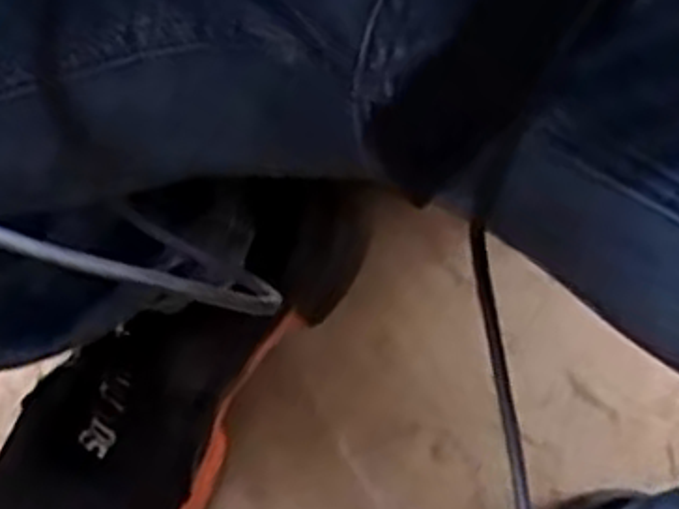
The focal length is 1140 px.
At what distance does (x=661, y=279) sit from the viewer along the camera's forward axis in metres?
0.32

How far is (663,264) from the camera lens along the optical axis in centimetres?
31.9

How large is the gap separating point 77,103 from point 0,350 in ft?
0.39

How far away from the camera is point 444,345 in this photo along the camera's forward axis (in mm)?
655

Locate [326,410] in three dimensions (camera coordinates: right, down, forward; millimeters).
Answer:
(-8, 87, 628)

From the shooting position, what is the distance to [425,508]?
603 mm

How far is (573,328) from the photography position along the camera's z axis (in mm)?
659

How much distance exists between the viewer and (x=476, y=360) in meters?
0.65

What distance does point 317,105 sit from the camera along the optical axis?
15.28 inches

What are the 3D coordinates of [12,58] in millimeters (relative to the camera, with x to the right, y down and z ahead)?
(-99, -58, 346)

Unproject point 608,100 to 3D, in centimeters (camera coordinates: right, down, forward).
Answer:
(7.6, -4.3, 33.5)

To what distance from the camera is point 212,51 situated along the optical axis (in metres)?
0.38

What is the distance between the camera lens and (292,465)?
61.1 cm
